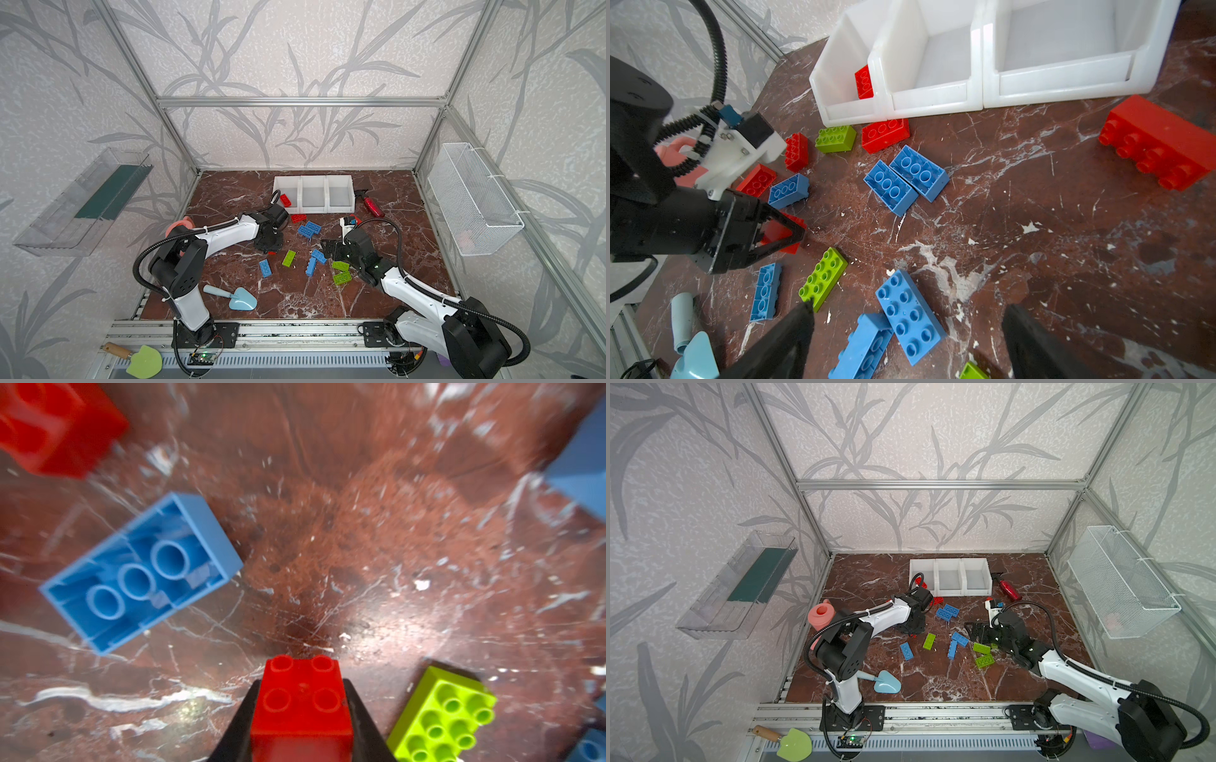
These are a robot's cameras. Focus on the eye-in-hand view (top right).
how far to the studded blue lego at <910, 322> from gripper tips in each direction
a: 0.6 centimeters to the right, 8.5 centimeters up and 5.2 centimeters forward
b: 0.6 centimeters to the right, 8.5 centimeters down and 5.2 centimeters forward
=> b
